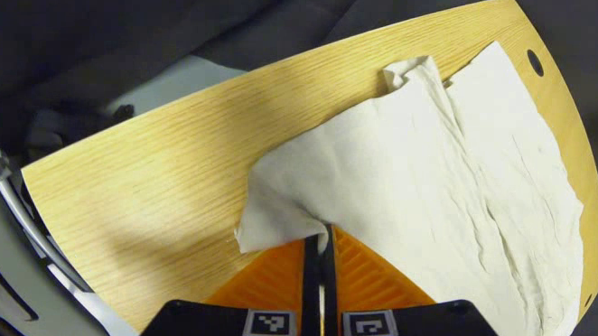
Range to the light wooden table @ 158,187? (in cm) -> 15.4
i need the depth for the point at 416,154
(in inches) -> 8.2
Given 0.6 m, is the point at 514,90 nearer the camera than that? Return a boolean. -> True
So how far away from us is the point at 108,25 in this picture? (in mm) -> 409
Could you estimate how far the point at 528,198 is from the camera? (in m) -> 0.267
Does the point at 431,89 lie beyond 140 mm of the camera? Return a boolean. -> True
